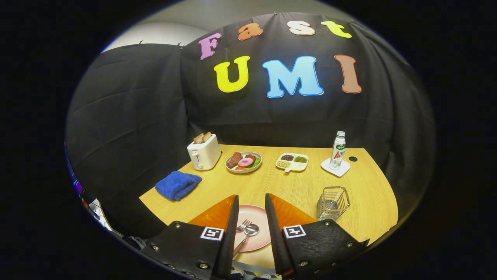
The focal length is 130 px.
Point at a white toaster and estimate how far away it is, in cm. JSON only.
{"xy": [204, 154], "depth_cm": 58.3}
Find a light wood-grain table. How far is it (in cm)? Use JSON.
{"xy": [294, 186], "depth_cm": 44.6}
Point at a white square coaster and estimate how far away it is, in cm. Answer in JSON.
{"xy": [339, 172], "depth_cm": 44.3}
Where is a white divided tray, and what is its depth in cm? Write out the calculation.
Pixel: (292, 162)
Endpoints: (275, 162), (308, 162)
Size in pixels = 308 - 275 = 33 px
Actual size: about 16.4 cm
Distance = focal length * actual size / size in pixels = 130 * 16.4 / 33 = 64.6 cm
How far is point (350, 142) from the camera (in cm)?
64.0
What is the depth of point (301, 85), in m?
0.627
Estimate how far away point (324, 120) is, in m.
0.667
